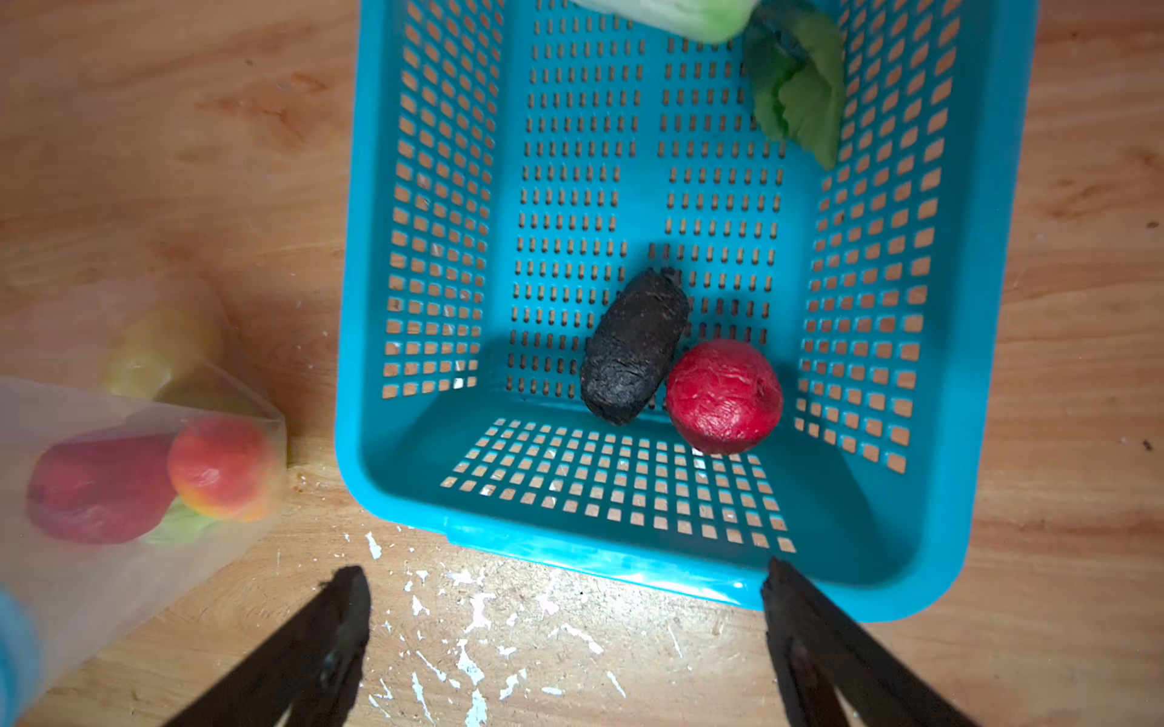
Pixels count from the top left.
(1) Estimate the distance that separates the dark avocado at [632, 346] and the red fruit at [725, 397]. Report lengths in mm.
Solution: approximately 54 millimetres
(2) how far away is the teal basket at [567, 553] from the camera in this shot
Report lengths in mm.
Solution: approximately 176 millimetres
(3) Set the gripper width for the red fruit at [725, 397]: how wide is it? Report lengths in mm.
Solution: approximately 58 millimetres
